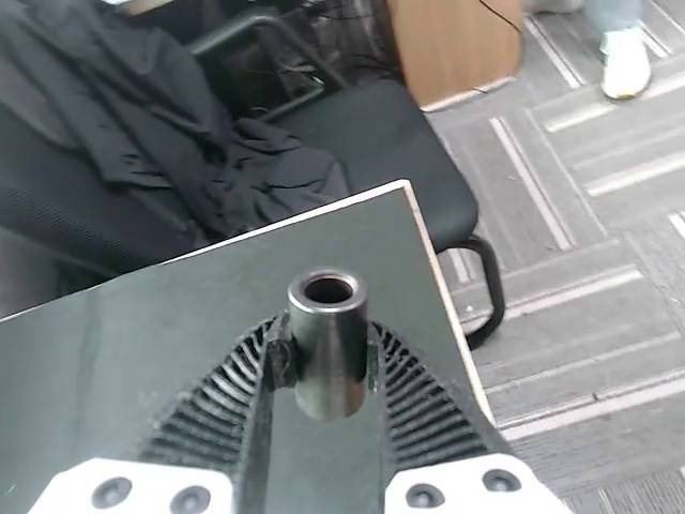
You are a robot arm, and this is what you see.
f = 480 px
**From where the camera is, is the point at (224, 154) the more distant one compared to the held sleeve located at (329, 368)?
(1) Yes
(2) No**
(1) Yes

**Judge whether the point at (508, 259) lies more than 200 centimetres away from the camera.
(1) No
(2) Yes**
(1) No

